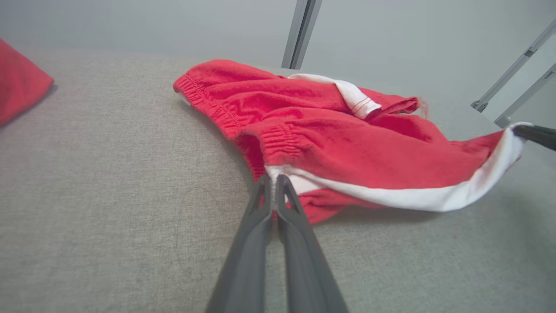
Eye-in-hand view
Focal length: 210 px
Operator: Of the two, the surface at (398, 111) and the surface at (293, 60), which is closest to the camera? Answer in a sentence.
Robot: In the comparison between the surface at (398, 111) and the surface at (293, 60), the closer to the camera is the surface at (398, 111).
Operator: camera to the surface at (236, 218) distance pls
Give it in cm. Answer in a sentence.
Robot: From the viewpoint of this photo, the surface at (236, 218) is 14.8 centimeters away.
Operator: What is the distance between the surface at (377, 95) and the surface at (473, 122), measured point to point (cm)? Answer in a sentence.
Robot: The estimated distance from the surface at (473, 122) to the surface at (377, 95) is 31.7 centimeters.
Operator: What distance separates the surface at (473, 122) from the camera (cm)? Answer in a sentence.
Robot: The surface at (473, 122) sits 41.3 centimeters from the camera.
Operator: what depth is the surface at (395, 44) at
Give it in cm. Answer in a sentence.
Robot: From the lens, the surface at (395, 44) is about 68.4 centimeters away.
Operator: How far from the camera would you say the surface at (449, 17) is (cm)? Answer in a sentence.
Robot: Along the camera's viewing axis, the surface at (449, 17) is 65.0 centimeters out.
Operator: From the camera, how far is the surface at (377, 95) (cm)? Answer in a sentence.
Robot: The depth of the surface at (377, 95) is 25.3 centimeters.
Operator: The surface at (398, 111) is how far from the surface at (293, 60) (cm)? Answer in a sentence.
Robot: The direct distance between the surface at (293, 60) and the surface at (398, 111) works out to 47.9 centimeters.
